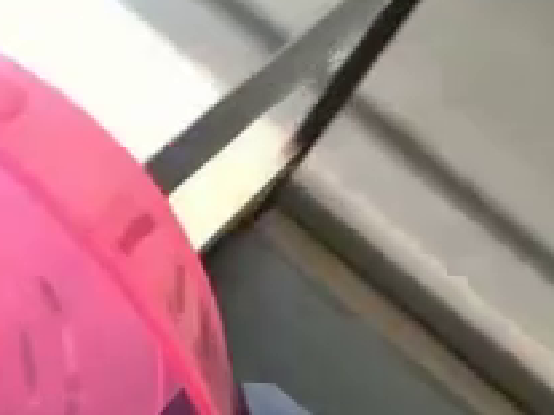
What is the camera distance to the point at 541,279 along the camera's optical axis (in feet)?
5.67

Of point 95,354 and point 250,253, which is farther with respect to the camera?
point 250,253

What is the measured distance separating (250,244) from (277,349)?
5.8 centimetres

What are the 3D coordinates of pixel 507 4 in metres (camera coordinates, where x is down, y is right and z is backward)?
(-0.491, 0.550, -2.269)

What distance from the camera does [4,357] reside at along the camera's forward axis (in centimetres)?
12.2

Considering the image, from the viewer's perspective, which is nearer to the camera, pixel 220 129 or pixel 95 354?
pixel 95 354

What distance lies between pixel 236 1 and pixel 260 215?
5.044 feet

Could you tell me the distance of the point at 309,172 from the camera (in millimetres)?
441

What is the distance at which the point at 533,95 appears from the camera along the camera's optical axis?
208.5cm

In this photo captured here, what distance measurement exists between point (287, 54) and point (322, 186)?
20.2 centimetres

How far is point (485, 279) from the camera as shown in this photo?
1675 millimetres

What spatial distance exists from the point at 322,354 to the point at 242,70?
1413 millimetres

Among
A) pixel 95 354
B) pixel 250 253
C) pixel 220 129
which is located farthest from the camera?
pixel 250 253

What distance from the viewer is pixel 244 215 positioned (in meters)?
0.40

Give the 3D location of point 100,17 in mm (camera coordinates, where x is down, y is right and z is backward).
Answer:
(-91, -86, -422)

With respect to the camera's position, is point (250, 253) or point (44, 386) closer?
point (44, 386)

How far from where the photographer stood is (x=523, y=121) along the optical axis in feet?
6.59

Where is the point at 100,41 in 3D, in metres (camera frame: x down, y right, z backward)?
(-0.078, -0.085, -0.414)

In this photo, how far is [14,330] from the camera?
121 millimetres

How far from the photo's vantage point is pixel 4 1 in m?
0.41

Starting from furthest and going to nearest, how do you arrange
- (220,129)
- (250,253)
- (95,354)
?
(250,253)
(220,129)
(95,354)

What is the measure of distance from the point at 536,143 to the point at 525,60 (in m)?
0.27

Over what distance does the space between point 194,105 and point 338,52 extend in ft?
0.53
